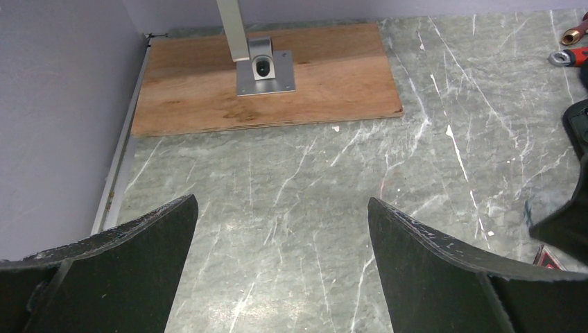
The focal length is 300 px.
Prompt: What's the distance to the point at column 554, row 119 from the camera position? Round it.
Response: 47 cm

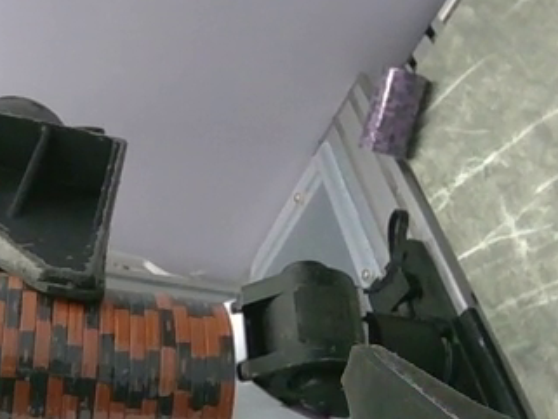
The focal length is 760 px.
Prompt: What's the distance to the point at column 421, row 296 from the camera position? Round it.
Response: 58 cm

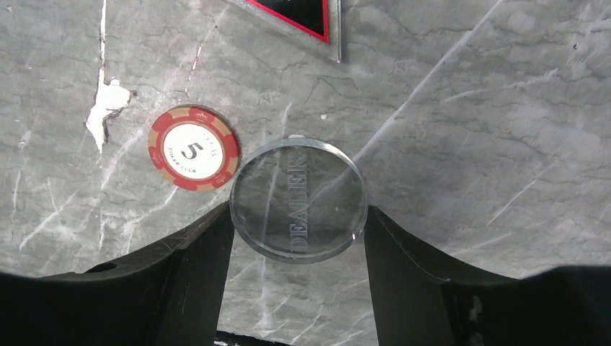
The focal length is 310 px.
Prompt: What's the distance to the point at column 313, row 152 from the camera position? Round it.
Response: 14 cm

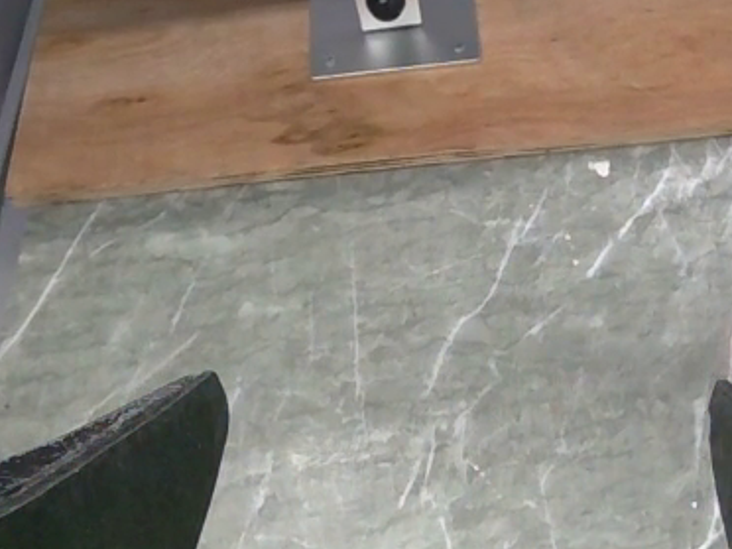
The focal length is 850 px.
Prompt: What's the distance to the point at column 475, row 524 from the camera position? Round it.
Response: 38 cm

